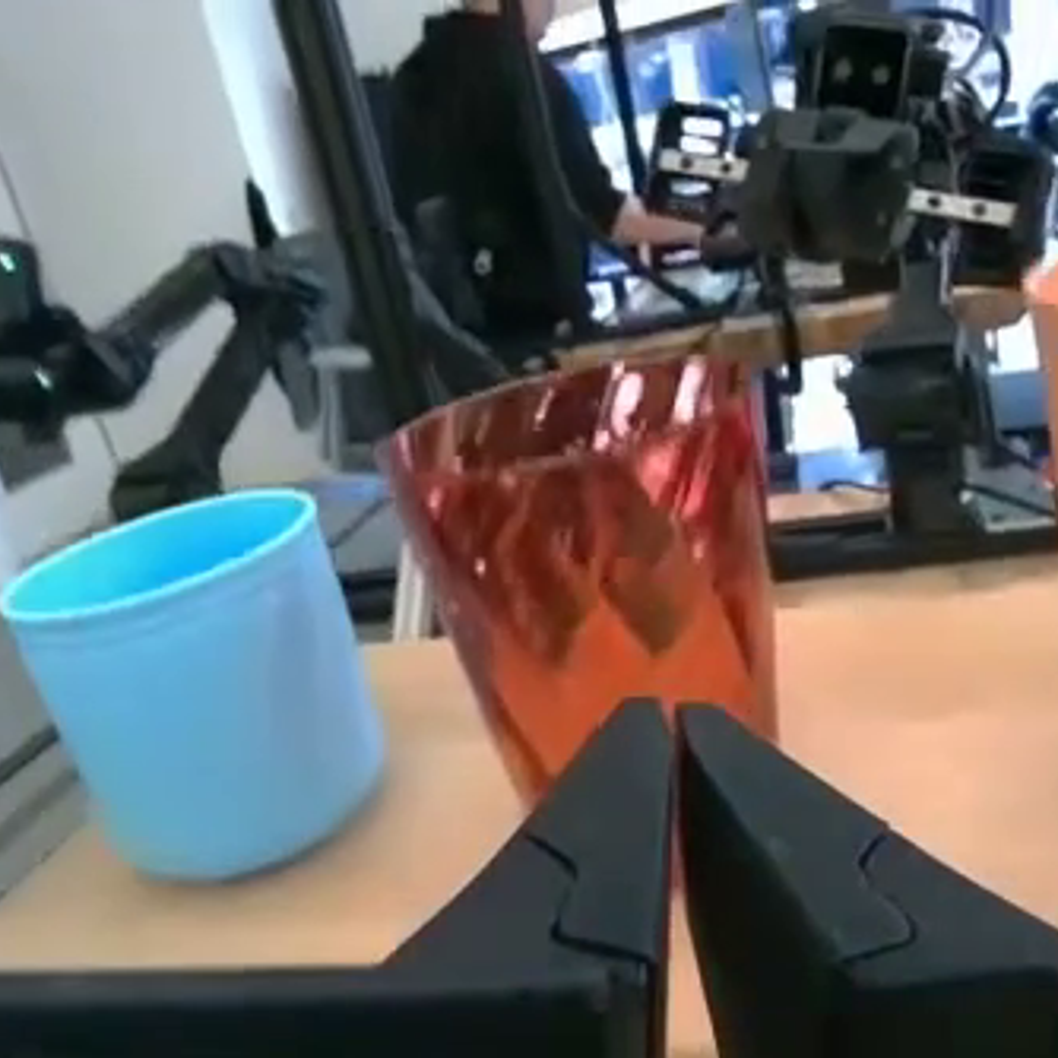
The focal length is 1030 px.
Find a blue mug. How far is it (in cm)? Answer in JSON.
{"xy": [178, 622], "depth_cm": 25.0}
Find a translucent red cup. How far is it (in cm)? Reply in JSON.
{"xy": [581, 479], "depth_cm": 20.6}
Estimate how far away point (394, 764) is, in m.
0.34
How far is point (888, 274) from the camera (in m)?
0.55
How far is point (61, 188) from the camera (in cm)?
341.9
